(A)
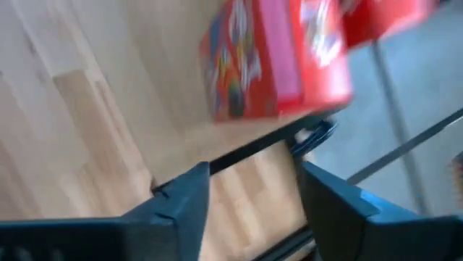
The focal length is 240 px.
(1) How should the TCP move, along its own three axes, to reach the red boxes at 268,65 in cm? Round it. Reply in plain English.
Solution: Move 0 cm to the right, 5 cm up and 2 cm forward.
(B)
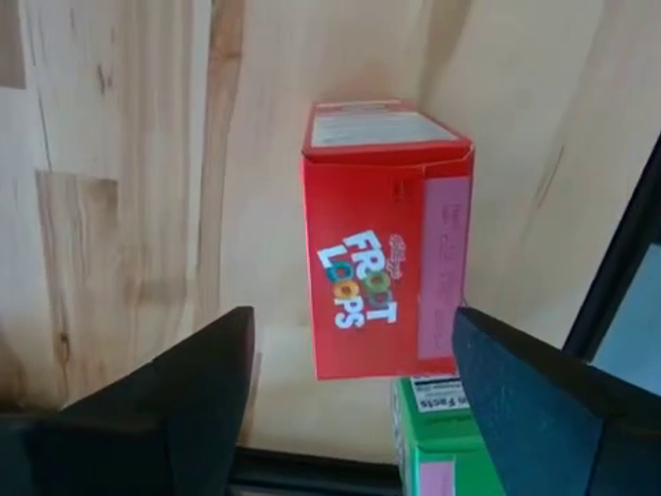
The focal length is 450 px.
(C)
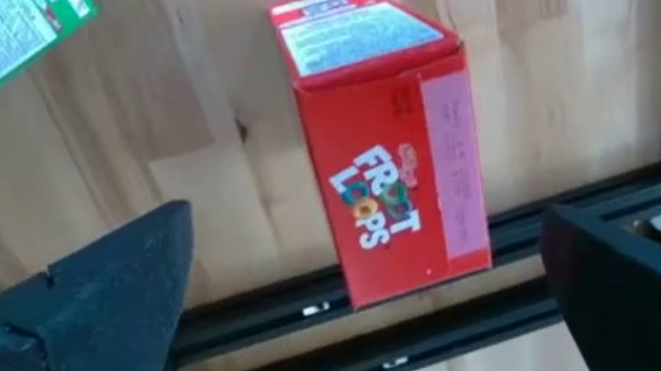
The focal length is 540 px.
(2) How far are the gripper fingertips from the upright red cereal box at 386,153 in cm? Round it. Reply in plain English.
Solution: roughly 3 cm
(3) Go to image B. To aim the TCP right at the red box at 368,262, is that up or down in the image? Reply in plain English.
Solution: Nudge it up.
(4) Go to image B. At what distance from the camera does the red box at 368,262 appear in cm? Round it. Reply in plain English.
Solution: About 12 cm.
